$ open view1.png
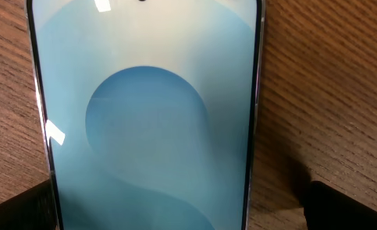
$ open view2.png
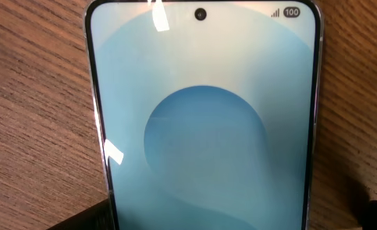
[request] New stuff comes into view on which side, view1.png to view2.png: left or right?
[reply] left
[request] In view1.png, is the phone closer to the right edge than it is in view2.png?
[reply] no
